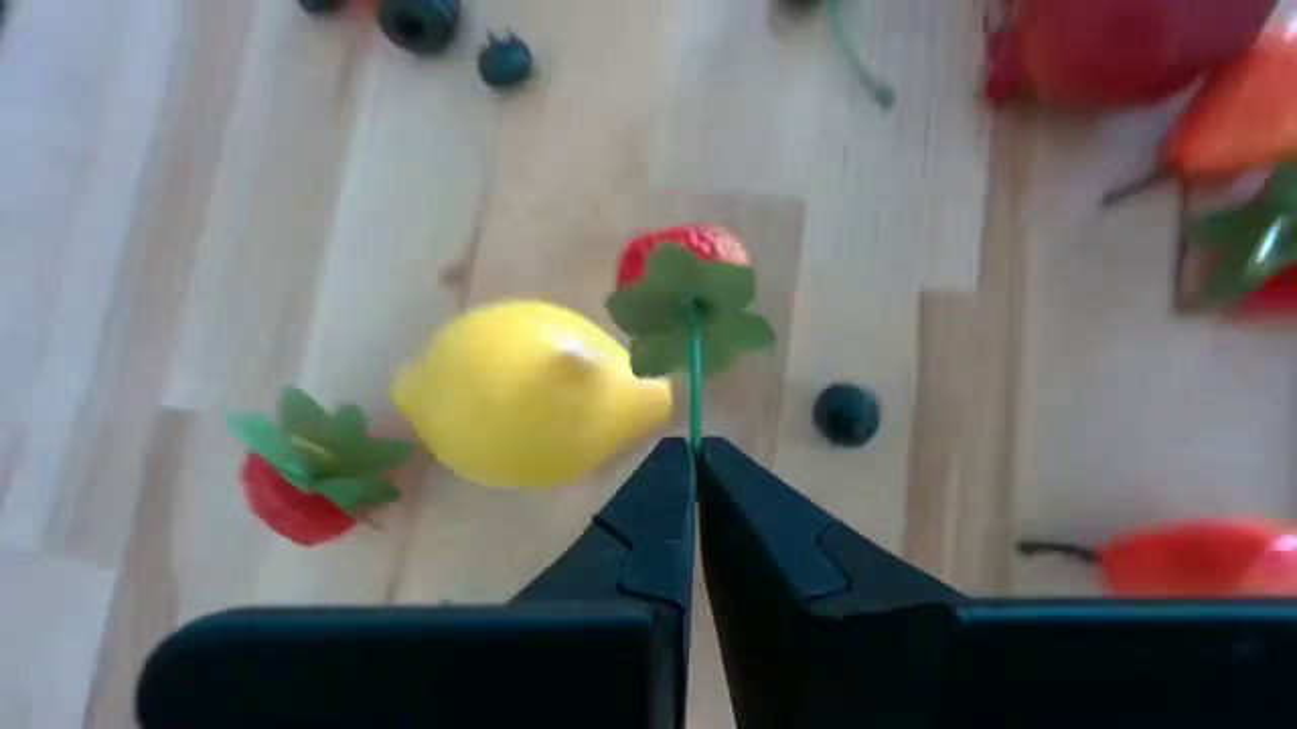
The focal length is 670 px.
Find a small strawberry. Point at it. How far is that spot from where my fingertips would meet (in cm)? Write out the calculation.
Where the fingertips would meet: at (708, 475), depth ≈ 10.9 cm
Small strawberry: at (317, 464), depth ≈ 15.2 cm
Ahead = object depth - fingertip depth = 15.2 - 10.9 = 4.3 cm
Right of the fingertips ≈ -8.6 cm
Down from the fingertips ≈ 0.5 cm
Straight-line distance = √(ahead² + right² + down²) = √(4.3² + (-8.6)² + 0.5²) = 9.6 cm
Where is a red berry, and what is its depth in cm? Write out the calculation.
Pixel: (294, 513)
Edge pixels: (241, 477), (337, 537)
Span in pixels = √((337 - 241)² + (537 - 477)²) = 113 px
Actual span ≈ 2.6 cm
Distance = focal length · actual span / span in pixels = 670 · 2.6 / 113 = 15.4 cm
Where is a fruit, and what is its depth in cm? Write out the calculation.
Pixel: (519, 395)
Edge pixels: (450, 323), (597, 462)
Span in pixels = √((597 - 450)² + (462 - 323)²) = 202 px
Actual span ≈ 4.5 cm
Distance = focal length · actual span / span in pixels = 670 · 4.5 / 202 = 14.9 cm
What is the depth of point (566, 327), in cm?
14.4
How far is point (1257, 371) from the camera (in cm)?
15.0
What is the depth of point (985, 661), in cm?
3.6
